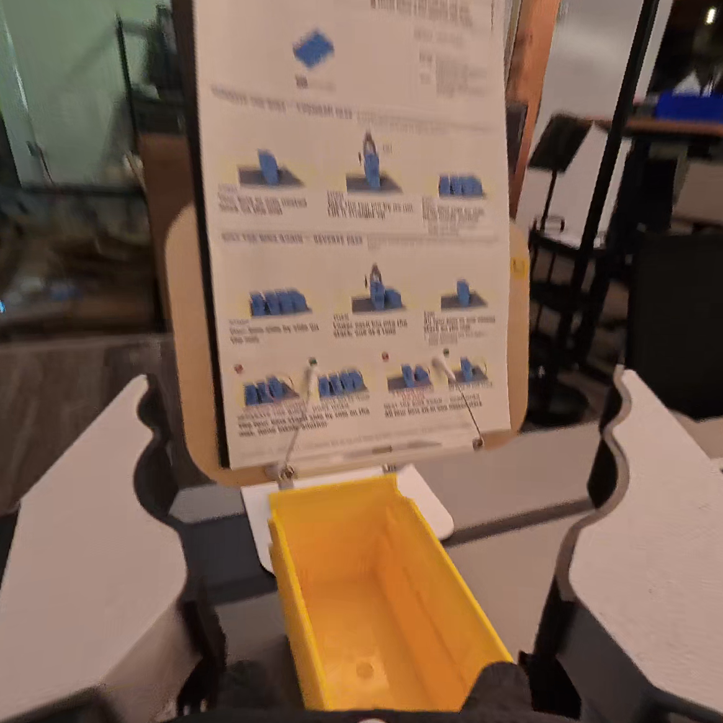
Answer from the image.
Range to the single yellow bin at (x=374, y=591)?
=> Roughly 0.422 m
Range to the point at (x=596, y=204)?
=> Roughly 1.938 m
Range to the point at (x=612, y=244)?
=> Roughly 2.271 m
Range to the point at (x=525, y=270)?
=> Roughly 0.509 m
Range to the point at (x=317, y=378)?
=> Roughly 0.440 m
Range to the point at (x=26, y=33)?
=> Roughly 5.443 m
